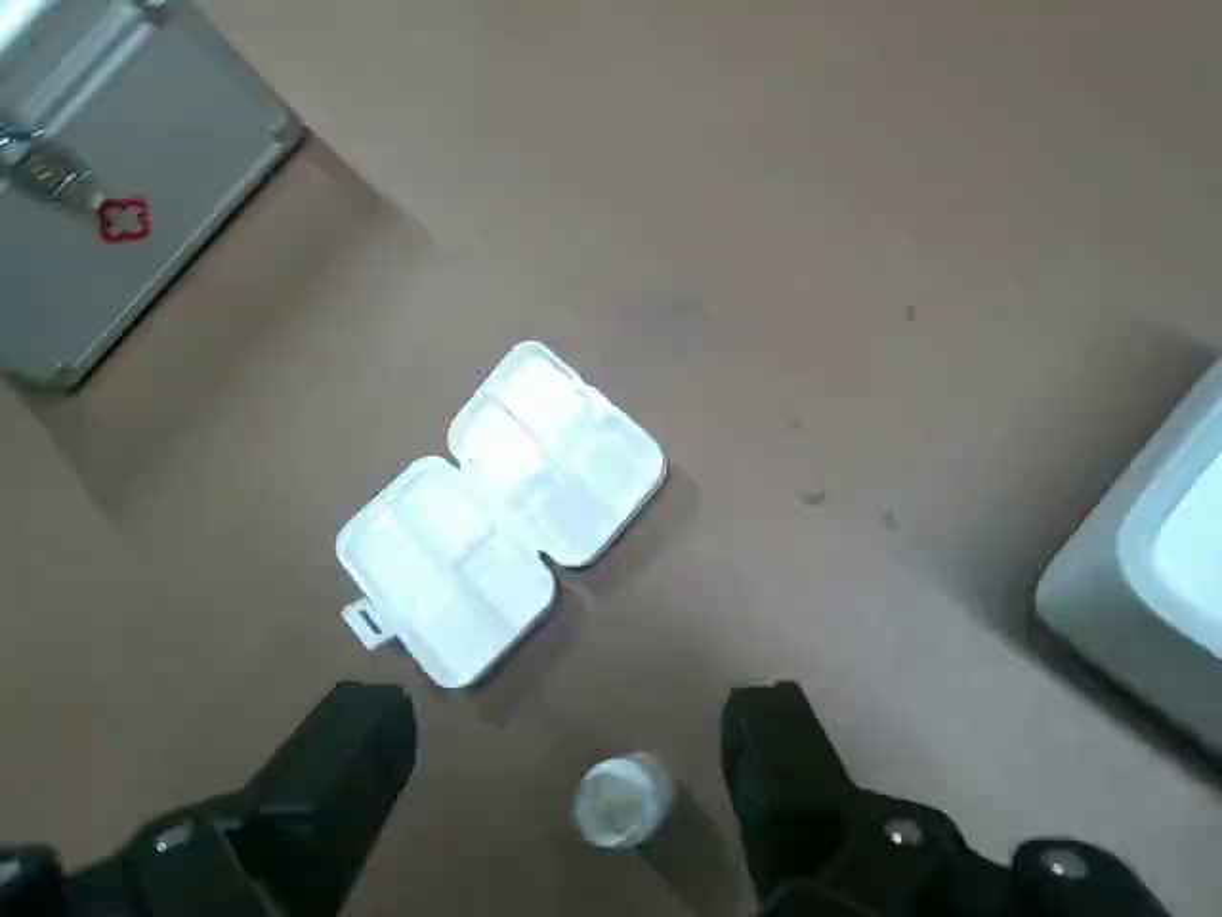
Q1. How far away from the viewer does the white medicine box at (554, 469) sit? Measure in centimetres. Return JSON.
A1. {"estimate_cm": 36.6}

